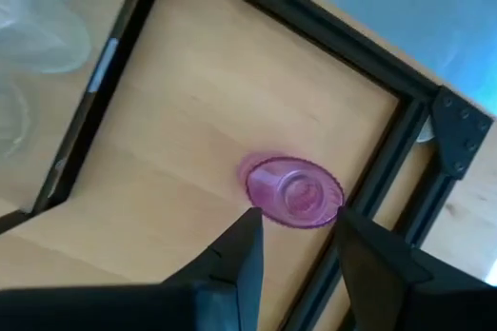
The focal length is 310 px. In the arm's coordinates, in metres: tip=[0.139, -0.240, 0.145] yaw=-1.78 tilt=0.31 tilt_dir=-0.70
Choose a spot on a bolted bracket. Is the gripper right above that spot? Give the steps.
Bolted bracket: pixel (462, 124)
Spot straight below the gripper: (253, 179)
Offset right in the picture ~ 0.175 m
Offset up in the picture ~ 0.047 m
Picture right, in the arm's axes = (cos(yaw), sin(yaw)) = (cos(-1.78), sin(-1.78)) = (-0.208, -0.978)
Picture up, in the arm's axes = (-sin(yaw), cos(yaw)) = (0.978, -0.208)
Move = offset right * picture right + offset up * picture up = 0.175 * (-0.208, -0.978) + 0.047 * (0.978, -0.208) = (0.010, -0.181) m
Target = tip + move = (0.139, -0.240) + (0.010, -0.181) = (0.149, -0.421) m
Distance to move = sqrt(0.010**2 + (-0.181)**2) = 0.181 m
Lined up (within 0.02 m)? 0.181 >= 0.02, so no
